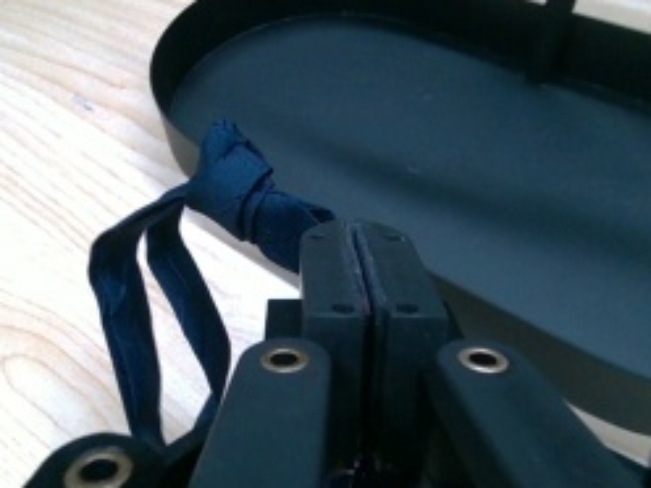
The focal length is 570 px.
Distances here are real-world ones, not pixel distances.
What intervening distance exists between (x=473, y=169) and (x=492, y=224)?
0.03 metres

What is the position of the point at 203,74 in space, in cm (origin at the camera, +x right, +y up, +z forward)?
(-6.1, 8.4, 28.2)

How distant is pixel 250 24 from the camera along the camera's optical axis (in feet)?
0.99

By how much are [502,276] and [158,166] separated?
148 millimetres

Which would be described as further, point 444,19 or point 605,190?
point 444,19

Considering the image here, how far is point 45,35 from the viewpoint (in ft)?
1.03

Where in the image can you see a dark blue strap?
(182,261)

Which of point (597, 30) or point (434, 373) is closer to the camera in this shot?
point (434, 373)

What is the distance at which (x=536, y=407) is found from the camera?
0.06 metres

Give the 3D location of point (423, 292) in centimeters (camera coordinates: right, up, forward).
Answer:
(1.4, -0.7, 8.4)

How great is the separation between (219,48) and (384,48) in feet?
0.28

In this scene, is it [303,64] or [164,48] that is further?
[303,64]

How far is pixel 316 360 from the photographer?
7.0cm

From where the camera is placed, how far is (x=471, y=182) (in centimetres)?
23.0

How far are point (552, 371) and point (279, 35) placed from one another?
218 mm

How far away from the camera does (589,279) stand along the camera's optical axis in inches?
7.89

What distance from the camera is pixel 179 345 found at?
19.2 cm

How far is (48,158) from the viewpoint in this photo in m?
0.25
